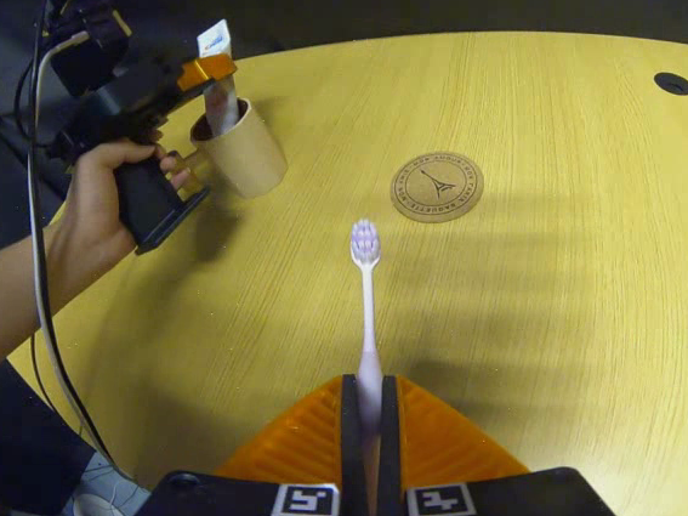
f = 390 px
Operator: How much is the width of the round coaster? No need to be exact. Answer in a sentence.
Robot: Width-wise, the round coaster comes in at 93 mm.
